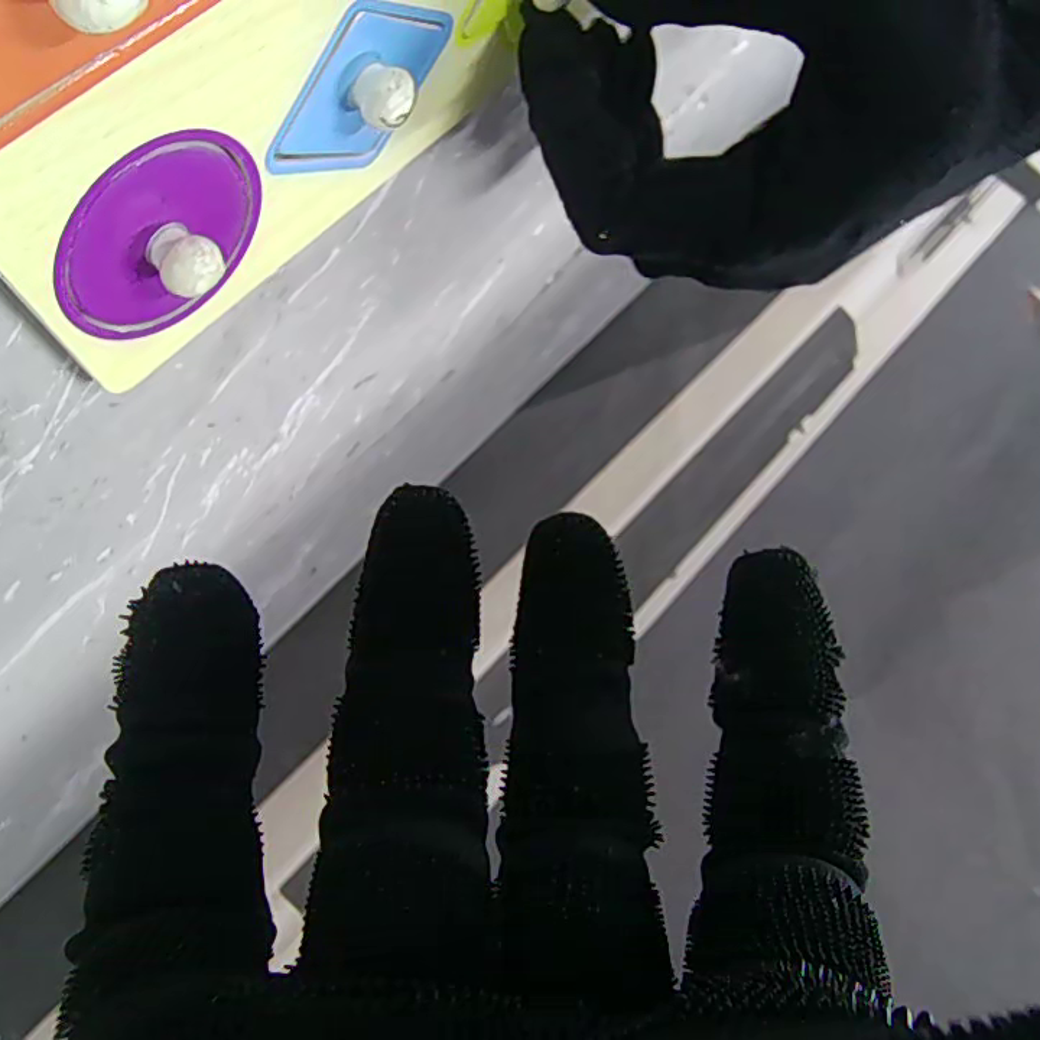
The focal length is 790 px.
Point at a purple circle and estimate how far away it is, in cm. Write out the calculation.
Location: (188, 178)
Edges: (67, 317), (247, 152)
Span in the image = √((247 - 67)² + (317 - 152)²) = 244 px
Physical span ≈ 4.9 cm
Distance from the camera = focal length · physical span / span in the image = 790 · 4.9 / 244 = 15.9 cm
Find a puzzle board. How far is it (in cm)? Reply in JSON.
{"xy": [78, 139], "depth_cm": 12.9}
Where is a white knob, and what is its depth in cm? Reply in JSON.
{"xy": [188, 257], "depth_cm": 15.9}
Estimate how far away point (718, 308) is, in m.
0.617
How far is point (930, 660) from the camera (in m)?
0.594
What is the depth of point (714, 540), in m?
0.574
